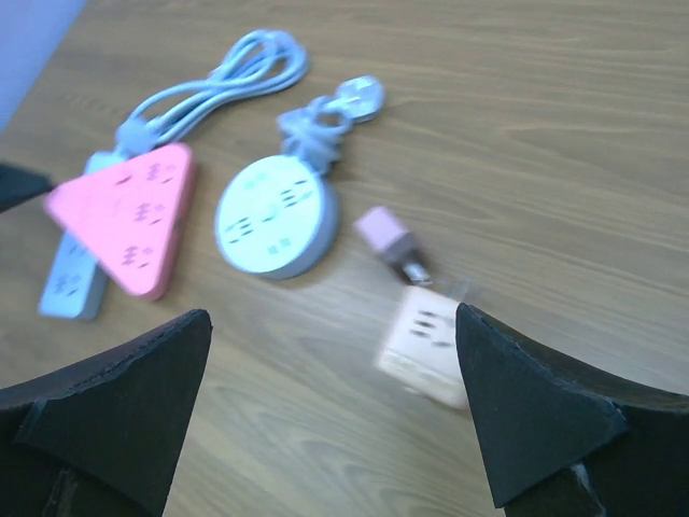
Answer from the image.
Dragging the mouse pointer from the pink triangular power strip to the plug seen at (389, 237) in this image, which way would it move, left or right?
right

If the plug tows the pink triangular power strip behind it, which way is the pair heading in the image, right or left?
right

